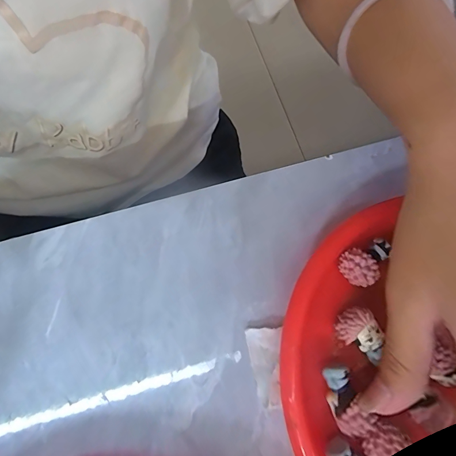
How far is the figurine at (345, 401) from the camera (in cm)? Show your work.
Opposite edges: (325, 367), (366, 435)
True span ≈ 3.8 cm
Span in the image = sqrt((366 - 325)^2 + (435 - 367)^2) = 79 px
Focal length ≈ 340 px
Depth = focal length * true span / span in the image = 340 * 3.8 / 79 = 16.4 cm
